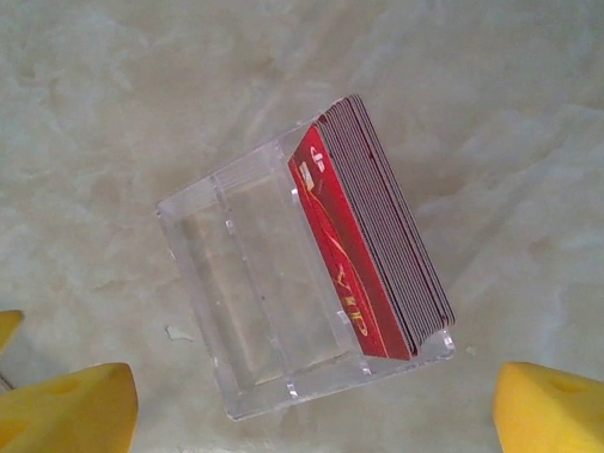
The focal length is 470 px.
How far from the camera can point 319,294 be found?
0.241 meters

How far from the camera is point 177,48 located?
26.5 cm

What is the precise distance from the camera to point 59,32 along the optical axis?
11.24 inches

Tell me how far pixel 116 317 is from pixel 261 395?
94mm

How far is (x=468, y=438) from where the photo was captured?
8.79 inches

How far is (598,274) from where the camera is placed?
210 millimetres

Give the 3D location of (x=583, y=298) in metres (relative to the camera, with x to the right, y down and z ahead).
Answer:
(0.128, 0.033, 0.212)

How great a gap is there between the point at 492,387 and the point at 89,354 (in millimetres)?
219

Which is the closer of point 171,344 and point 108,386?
point 108,386

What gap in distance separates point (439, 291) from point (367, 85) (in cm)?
12.7

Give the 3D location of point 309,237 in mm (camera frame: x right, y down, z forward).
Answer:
(4, 5, 244)

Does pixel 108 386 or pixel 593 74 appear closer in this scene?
pixel 108 386

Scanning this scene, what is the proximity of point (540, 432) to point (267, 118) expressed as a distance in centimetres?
20.5

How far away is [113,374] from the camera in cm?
8.6

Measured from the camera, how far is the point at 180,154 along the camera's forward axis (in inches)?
10.37

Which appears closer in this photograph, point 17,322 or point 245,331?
point 17,322

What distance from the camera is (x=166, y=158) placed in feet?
0.871
